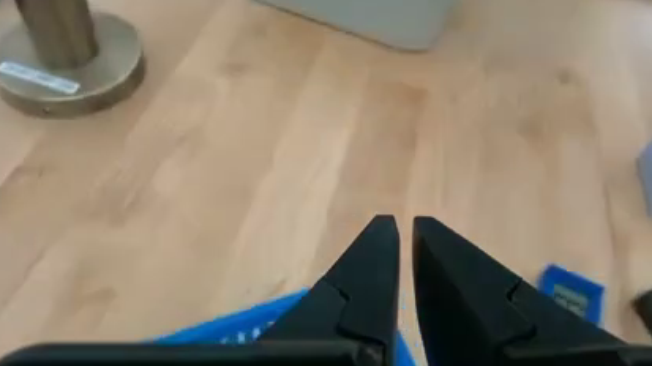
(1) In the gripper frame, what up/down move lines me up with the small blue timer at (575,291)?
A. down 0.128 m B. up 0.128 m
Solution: A.
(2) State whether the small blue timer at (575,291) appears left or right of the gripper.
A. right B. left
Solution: A.
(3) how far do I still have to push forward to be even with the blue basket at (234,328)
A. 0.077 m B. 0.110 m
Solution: A.
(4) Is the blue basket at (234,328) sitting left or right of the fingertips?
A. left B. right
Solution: A.
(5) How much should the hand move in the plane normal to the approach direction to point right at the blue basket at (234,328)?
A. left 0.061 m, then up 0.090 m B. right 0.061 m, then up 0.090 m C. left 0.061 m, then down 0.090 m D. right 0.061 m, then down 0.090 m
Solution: C.
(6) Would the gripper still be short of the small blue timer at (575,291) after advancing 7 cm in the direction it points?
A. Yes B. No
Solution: A.
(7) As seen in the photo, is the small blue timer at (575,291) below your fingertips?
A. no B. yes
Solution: B.
